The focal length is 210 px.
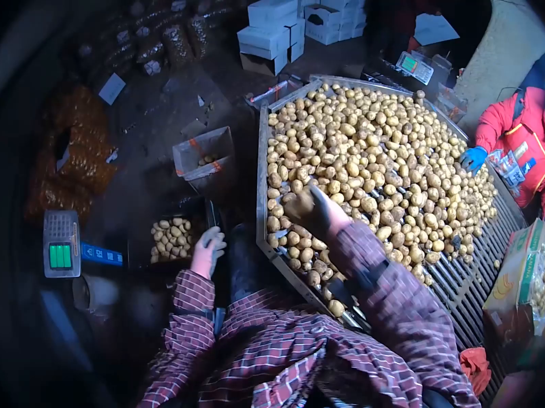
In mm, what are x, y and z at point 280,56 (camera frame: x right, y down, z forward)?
(65, -1354, 1577)

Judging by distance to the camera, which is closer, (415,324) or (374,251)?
(415,324)

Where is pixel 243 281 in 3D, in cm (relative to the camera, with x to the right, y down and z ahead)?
(-7.7, 20.9, 53.3)

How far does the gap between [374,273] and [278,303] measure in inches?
11.41

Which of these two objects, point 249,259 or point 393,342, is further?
point 249,259

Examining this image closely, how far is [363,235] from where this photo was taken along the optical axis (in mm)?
337

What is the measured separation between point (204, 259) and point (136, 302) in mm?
1333

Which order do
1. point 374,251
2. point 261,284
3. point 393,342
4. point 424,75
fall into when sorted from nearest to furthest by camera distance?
1. point 393,342
2. point 374,251
3. point 261,284
4. point 424,75

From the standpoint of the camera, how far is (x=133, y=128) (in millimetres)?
1599

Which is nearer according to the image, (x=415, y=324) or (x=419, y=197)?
(x=415, y=324)

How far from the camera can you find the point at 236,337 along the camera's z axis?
14.73 inches

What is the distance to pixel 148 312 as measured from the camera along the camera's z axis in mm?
1282

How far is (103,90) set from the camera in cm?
140.3

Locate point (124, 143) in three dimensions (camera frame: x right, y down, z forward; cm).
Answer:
(-140.6, -56.9, 156.8)

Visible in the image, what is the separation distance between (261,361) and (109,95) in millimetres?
2448

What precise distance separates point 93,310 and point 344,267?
1.61 meters

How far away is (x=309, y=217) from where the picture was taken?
441mm

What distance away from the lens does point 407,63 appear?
0.95 m

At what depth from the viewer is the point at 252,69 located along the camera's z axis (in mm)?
1769

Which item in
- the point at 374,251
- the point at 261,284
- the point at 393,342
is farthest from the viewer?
the point at 261,284

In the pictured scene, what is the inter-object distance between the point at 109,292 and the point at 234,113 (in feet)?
5.67

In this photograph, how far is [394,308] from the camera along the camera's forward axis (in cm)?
26.6

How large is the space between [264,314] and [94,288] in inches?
52.74
